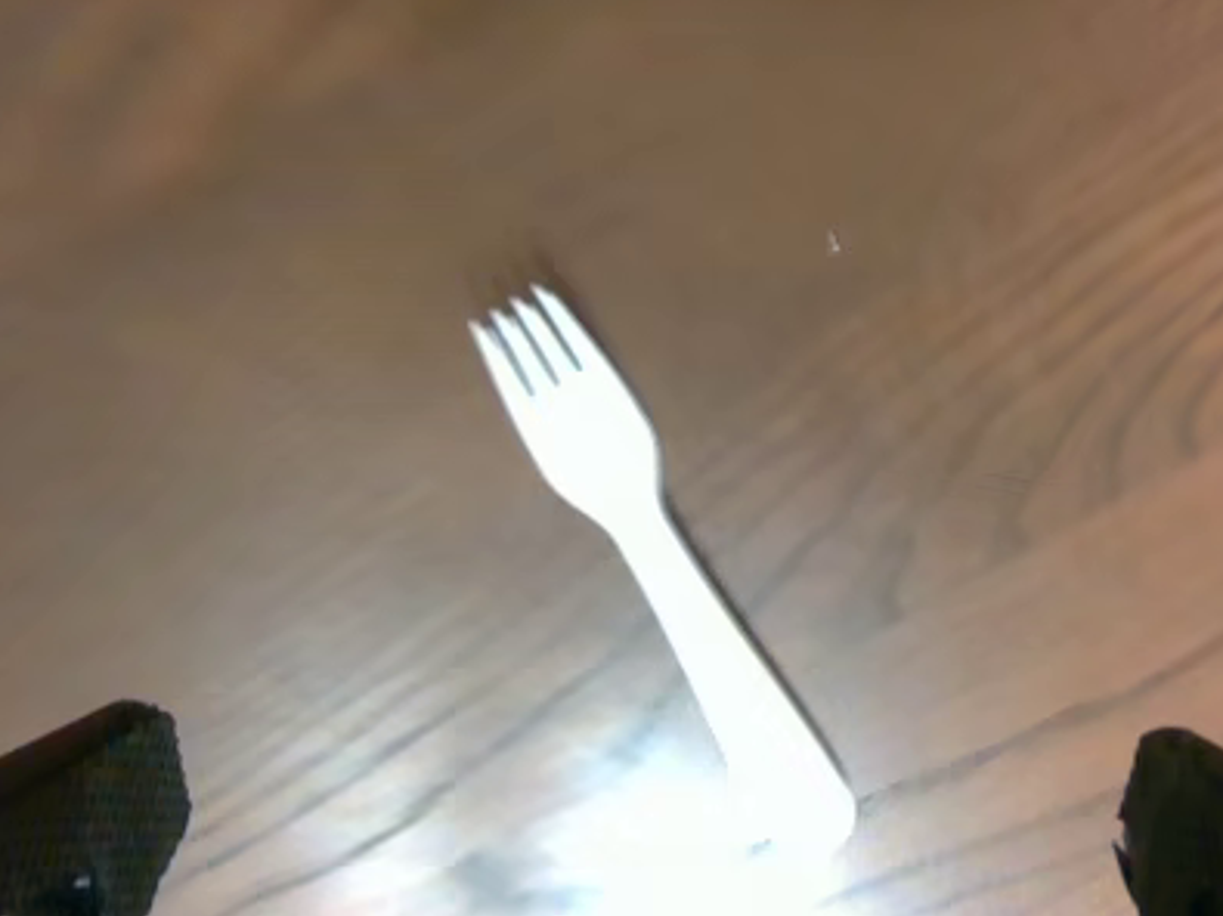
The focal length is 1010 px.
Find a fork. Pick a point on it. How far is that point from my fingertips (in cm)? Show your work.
Where the fingertips would meet: at (642, 798), depth ≈ 9.5 cm
Fork: at (574, 406), depth ≈ 23.8 cm
Ahead = object depth - fingertip depth = 23.8 - 9.5 = 14.3 cm
Right of the fingertips ≈ -1.6 cm
Down from the fingertips ≈ -4.0 cm
Total distance = √(ahead² + right² + down²) = √(14.3² + (-1.6)² + (-4.0)²) = 14.9 cm
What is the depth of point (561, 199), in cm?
23.0
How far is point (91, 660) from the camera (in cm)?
24.0
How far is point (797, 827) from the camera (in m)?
0.263
